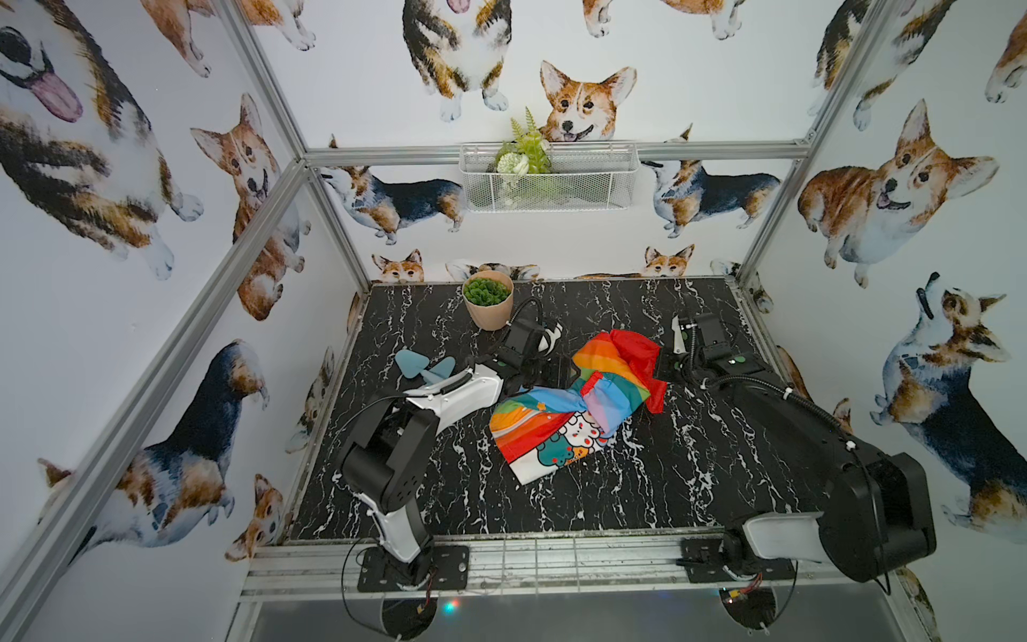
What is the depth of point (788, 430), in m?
0.518
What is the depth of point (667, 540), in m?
0.788
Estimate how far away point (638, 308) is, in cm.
117.7
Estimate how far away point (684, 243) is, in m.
1.190
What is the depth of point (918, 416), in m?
0.716
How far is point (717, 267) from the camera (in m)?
1.267
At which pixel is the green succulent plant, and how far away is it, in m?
(481, 292), 1.040 m
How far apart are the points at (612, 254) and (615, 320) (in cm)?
21.9
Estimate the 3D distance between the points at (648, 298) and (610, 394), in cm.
39.2
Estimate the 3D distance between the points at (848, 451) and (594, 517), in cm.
49.9
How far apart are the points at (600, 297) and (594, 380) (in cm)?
34.0
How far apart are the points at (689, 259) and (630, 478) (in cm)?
70.4
